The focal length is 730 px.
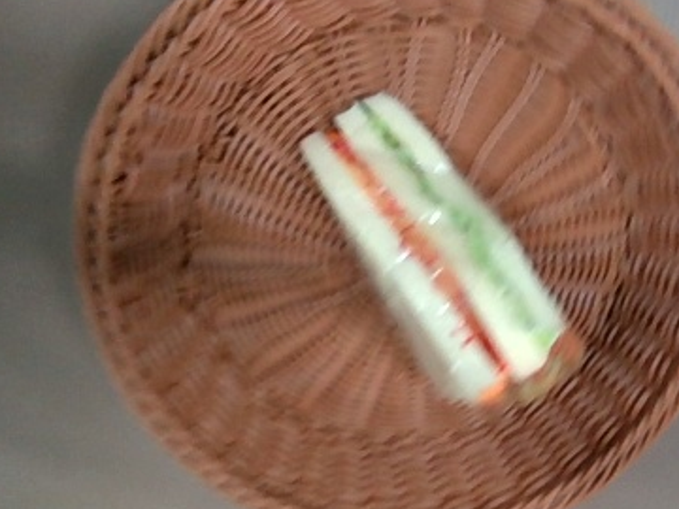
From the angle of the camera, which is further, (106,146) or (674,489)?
(674,489)

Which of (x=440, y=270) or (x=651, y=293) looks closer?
(x=440, y=270)

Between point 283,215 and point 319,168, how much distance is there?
4.8cm

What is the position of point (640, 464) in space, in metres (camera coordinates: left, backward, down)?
(-0.176, -0.408, 0.123)

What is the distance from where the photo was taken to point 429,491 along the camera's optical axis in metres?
0.379

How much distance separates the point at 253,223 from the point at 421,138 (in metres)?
0.099

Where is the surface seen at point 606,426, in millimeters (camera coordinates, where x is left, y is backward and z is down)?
(-134, -352, 86)

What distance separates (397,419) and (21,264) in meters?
0.213

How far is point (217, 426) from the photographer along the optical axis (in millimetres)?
374

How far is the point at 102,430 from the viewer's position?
42.5 centimetres

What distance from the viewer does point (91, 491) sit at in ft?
1.444

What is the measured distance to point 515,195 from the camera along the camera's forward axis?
1.141 feet

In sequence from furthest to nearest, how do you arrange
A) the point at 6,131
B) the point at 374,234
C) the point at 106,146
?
the point at 6,131 → the point at 106,146 → the point at 374,234

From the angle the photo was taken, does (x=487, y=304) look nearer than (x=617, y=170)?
Yes

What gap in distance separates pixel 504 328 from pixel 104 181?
178 mm

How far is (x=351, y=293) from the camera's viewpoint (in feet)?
1.221

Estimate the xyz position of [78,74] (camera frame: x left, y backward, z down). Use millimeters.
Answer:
(122, -360, -84)

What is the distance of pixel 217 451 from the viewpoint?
1.208 feet

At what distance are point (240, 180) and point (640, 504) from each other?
0.978 feet

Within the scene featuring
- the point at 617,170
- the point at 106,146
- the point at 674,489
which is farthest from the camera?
the point at 674,489

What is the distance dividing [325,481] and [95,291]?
0.150 m

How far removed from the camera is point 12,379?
0.418 m

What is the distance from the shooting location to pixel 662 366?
0.335m
